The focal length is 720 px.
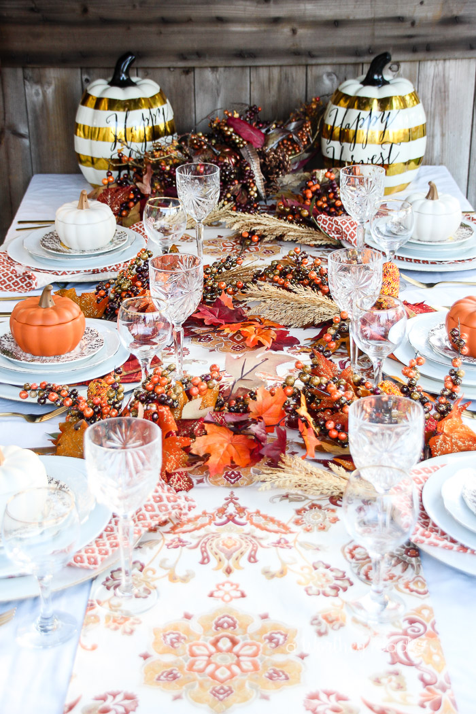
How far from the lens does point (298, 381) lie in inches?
42.7

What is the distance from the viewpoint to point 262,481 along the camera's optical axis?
0.89 metres

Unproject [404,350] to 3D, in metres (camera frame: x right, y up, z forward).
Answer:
(0.26, 0.01, 1.13)

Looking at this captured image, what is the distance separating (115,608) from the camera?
691 mm

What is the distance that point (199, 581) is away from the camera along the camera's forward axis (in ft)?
2.39

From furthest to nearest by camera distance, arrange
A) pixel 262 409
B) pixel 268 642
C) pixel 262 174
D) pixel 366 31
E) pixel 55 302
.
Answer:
1. pixel 366 31
2. pixel 262 174
3. pixel 55 302
4. pixel 262 409
5. pixel 268 642

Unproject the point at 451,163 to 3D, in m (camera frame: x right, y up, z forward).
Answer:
(0.72, 0.65, 2.44)

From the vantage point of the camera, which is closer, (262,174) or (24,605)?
(24,605)

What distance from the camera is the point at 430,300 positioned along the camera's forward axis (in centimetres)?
137

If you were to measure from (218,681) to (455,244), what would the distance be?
3.82ft

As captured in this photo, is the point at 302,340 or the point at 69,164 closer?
the point at 302,340

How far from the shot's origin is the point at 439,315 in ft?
4.04

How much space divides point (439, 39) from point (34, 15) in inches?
49.0

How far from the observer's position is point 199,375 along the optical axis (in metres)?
1.11

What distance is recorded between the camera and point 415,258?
1.50 metres

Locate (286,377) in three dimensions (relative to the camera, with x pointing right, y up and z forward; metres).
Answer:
(0.07, -0.03, 0.98)

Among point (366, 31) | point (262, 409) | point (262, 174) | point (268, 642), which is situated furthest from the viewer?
point (366, 31)

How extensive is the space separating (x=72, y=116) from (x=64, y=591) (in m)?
1.94

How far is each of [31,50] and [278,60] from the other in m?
0.76

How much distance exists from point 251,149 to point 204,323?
28.7 inches

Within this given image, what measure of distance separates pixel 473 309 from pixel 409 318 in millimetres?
173

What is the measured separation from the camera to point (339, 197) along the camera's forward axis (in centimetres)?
165
